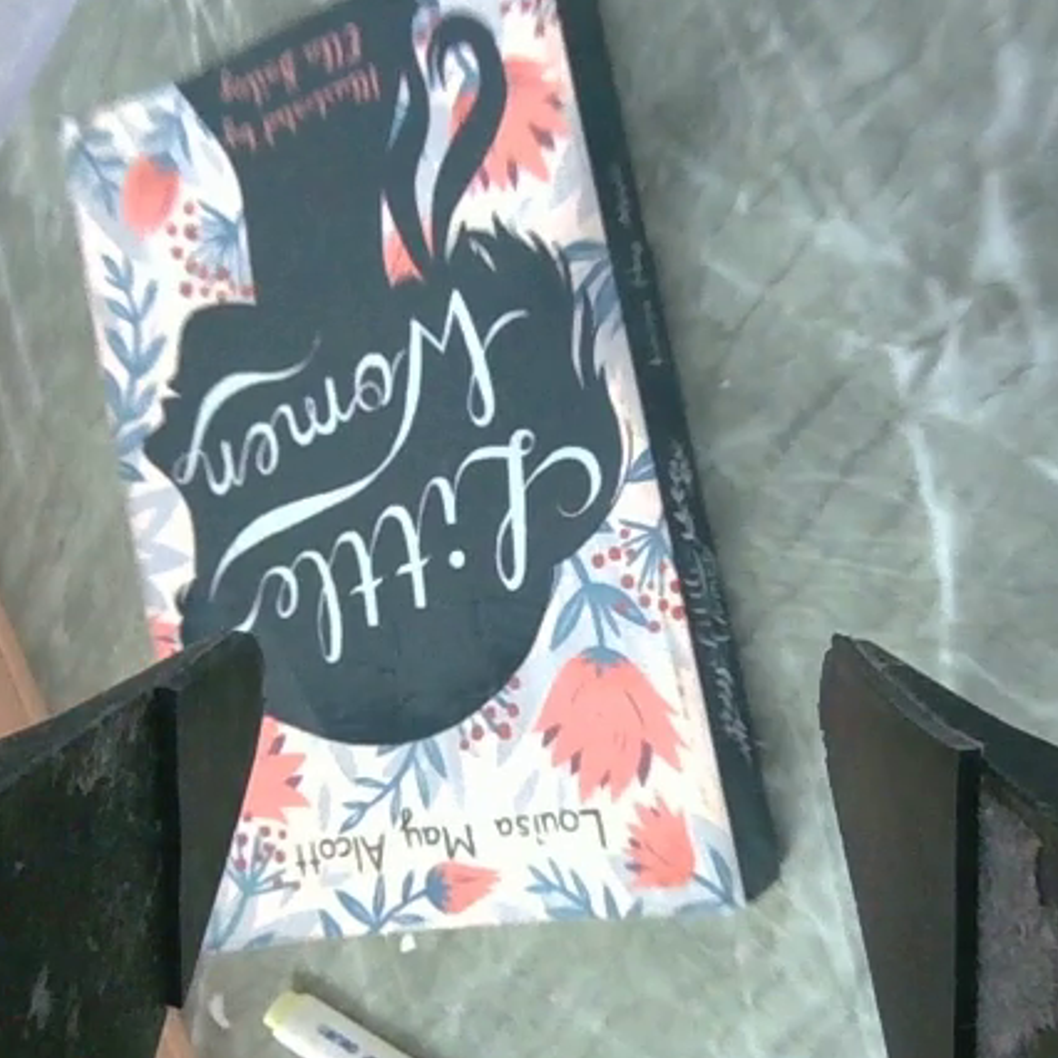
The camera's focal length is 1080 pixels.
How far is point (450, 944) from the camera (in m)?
0.259
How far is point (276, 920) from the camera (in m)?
0.241
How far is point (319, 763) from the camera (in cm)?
23.7
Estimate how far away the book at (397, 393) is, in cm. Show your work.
Real size ≈ 19.5 cm
Edge pixels: (325, 13), (497, 921)
Apparent size = sqrt((497 - 325)^2 + (921 - 13)^2) = 924 px
Depth = focal length * real size / apparent size = 1080 * 19.5 / 924 = 22.8 cm
